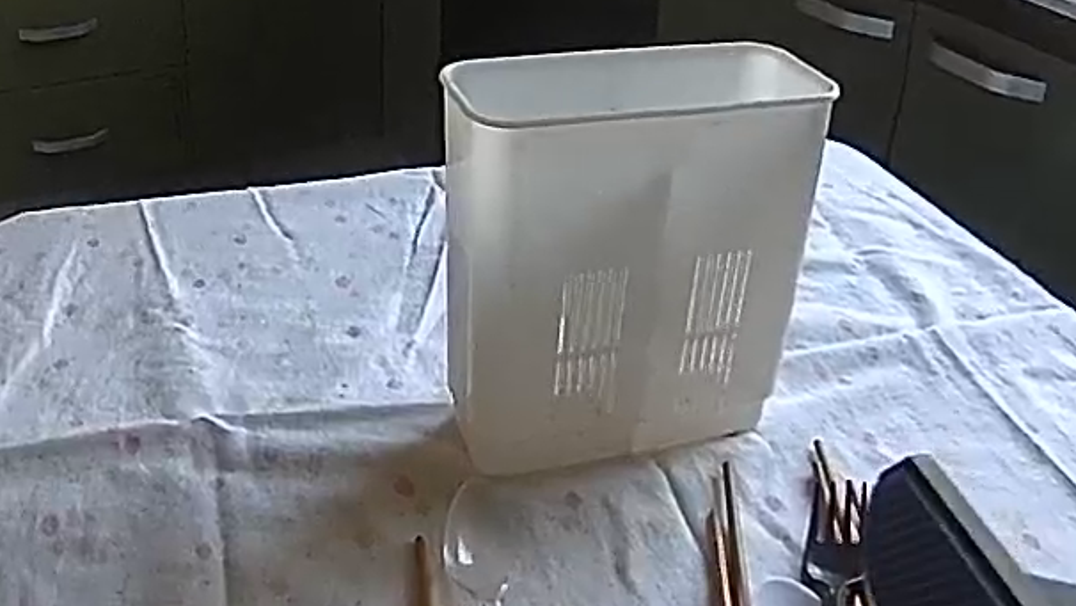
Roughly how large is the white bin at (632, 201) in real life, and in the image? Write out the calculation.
Actual size ≈ 16.5 cm
Edges: (638, 50), (648, 452)
Size in the image = √((648 − 638)² + (452 − 50)²) = 402 px
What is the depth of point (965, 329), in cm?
50.8
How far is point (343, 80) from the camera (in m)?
2.23
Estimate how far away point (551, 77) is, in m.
0.42
